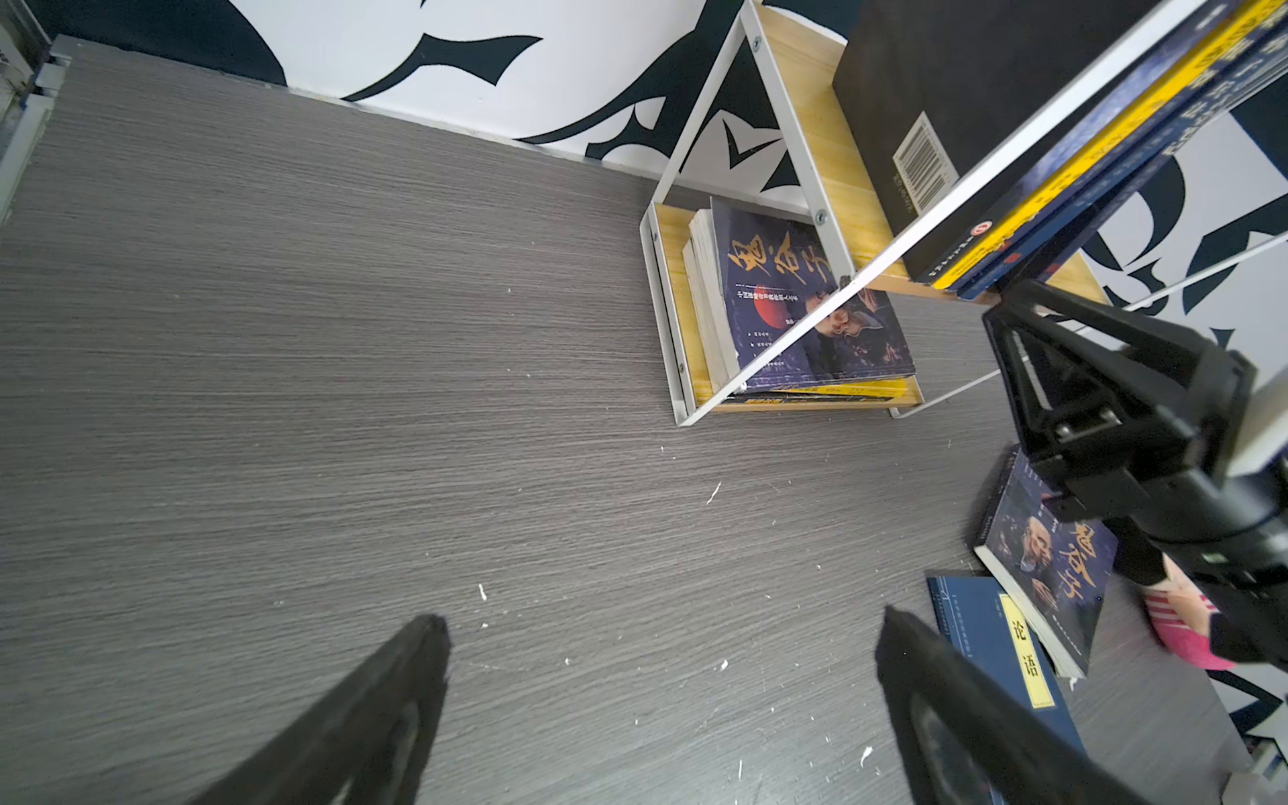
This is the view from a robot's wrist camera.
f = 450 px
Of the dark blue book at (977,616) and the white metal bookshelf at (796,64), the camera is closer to the white metal bookshelf.
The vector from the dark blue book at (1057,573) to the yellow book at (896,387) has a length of 11.7 in.
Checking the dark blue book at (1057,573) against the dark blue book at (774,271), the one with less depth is the dark blue book at (774,271).
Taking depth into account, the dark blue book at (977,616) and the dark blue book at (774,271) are 14.5 in apart.
